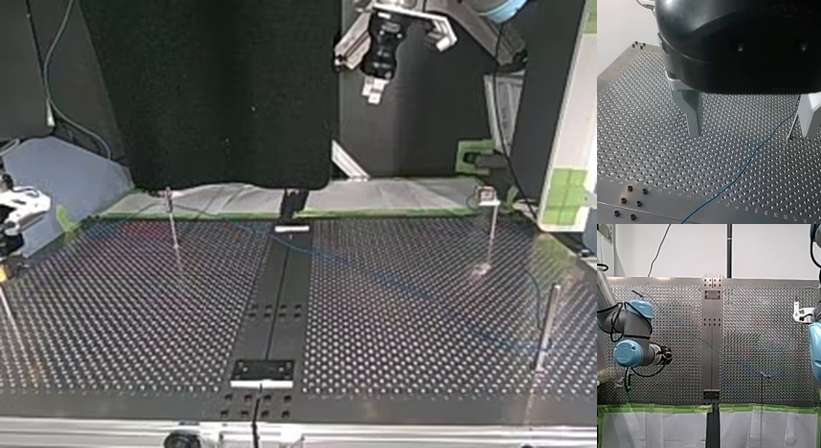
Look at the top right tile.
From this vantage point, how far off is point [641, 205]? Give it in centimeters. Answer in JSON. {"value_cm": 56.2}
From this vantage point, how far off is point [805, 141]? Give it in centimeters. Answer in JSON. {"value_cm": 77.8}
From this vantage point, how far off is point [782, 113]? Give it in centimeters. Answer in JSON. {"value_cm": 87.6}
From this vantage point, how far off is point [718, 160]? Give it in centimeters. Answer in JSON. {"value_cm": 68.3}
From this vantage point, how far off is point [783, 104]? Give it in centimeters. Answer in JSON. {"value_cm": 91.5}
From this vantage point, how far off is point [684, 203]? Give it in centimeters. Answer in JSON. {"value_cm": 57.5}
